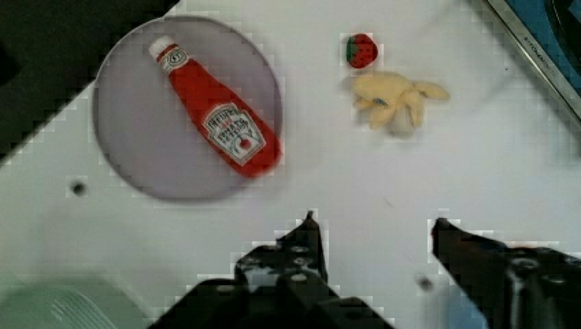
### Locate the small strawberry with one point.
(361, 50)

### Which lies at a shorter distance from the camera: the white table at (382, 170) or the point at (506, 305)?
The point at (506, 305), it seems.

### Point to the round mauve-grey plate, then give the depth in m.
(129, 150), 0.538 m

